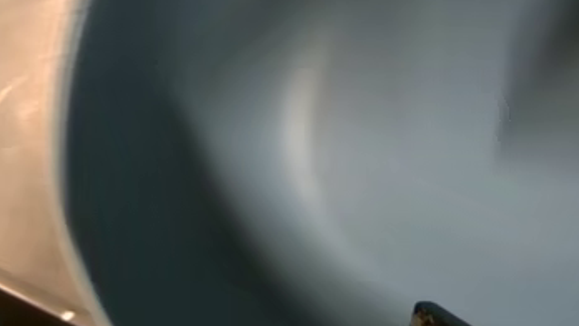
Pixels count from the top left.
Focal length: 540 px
Question: So how far away from us is point (182, 92) in this picture?
A. 7.4 inches
B. 4.9 inches
C. 11.2 inches
D. 3.3 inches
Answer: B

Question: closer to camera: point (283, 296) or point (173, 177)?
A. point (283, 296)
B. point (173, 177)
Answer: B

Question: Not the pixel distance, the real one: how far is point (484, 230) from point (506, 12)?
A. 2.4 inches
B. 1.2 inches
C. 1.7 inches
Answer: A

Question: Say which is nearer to the lens: point (423, 170) or point (506, 12).
A. point (506, 12)
B. point (423, 170)
Answer: A

Question: Range to point (504, 110)?
A. 10.7 inches
B. 1.4 inches
C. 5.5 inches
D. 2.8 inches
Answer: C

